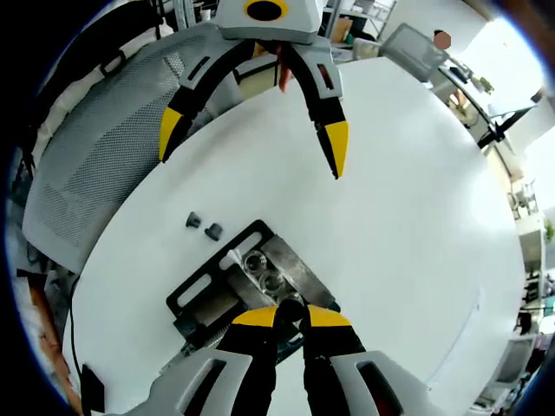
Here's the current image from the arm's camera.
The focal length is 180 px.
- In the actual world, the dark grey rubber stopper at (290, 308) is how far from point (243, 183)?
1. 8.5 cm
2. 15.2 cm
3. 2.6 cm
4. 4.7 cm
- 2
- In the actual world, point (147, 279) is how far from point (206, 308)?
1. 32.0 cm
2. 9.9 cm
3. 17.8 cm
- 2
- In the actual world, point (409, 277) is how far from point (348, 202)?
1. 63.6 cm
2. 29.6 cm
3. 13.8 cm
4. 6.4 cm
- 3
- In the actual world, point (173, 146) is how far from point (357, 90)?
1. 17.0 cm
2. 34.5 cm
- 2
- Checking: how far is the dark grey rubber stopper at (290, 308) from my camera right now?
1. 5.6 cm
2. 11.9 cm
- 2
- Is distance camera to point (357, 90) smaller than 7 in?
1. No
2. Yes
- 1
